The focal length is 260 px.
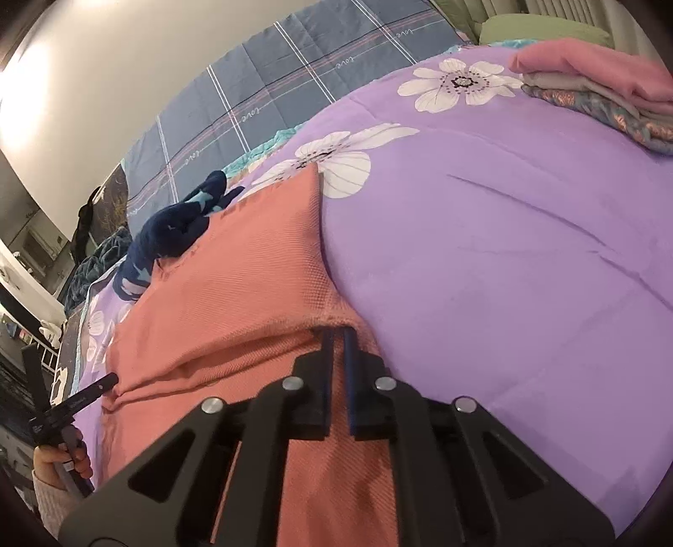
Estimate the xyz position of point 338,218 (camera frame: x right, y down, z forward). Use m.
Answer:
(0.001, -0.034, 0.177)

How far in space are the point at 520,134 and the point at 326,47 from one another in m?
0.873

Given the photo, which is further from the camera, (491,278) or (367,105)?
(367,105)

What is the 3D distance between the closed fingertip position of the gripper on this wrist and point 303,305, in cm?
2.7

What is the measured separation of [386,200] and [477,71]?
44.9 centimetres

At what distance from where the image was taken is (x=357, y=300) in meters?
0.128

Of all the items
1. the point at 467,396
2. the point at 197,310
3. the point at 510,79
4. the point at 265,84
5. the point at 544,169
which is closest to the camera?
the point at 467,396

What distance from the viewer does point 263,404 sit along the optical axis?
0.068m

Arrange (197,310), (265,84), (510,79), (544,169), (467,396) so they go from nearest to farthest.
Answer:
1. (467,396)
2. (544,169)
3. (197,310)
4. (510,79)
5. (265,84)

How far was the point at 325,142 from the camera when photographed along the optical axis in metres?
0.356

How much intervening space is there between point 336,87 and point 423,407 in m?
0.887

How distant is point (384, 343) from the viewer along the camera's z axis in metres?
0.107

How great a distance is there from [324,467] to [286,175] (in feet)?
0.950

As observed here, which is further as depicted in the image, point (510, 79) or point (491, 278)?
point (510, 79)

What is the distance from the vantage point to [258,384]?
0.426ft

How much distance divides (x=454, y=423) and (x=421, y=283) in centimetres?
6.7

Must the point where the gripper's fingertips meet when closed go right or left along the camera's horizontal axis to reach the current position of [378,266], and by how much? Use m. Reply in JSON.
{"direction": "right", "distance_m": 0.020}

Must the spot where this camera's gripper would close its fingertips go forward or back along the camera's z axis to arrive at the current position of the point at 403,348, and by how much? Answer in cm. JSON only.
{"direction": "back", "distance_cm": 2.8}

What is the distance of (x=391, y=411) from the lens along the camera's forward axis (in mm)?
70

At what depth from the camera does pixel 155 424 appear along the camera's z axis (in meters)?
0.152

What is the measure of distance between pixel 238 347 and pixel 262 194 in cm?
16.5

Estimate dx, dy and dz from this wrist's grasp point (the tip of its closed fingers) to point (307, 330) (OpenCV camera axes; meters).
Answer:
(-0.016, -0.005, 0.001)

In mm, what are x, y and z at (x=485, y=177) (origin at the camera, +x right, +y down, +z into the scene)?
(88, -54, 129)

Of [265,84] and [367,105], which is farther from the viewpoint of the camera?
[265,84]

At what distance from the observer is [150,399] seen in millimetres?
177

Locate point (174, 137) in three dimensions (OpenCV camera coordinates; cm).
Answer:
(-62.8, -50.5, 76.0)

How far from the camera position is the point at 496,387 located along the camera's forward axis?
7.2cm
